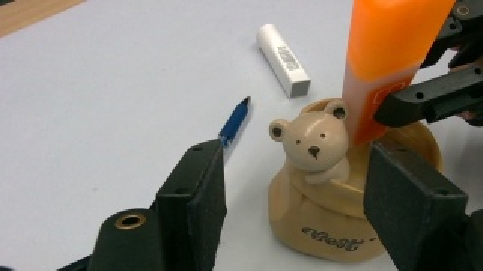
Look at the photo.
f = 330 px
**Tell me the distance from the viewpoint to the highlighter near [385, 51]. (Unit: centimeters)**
Roughly 11.0 centimeters.

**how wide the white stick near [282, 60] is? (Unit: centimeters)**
I'd put it at 2.4 centimeters.

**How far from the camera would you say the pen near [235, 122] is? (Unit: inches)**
Around 10.4 inches.

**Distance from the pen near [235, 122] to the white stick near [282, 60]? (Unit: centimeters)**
My estimate is 8.3 centimeters.

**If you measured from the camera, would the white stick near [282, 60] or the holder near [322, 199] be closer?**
The holder is in front.

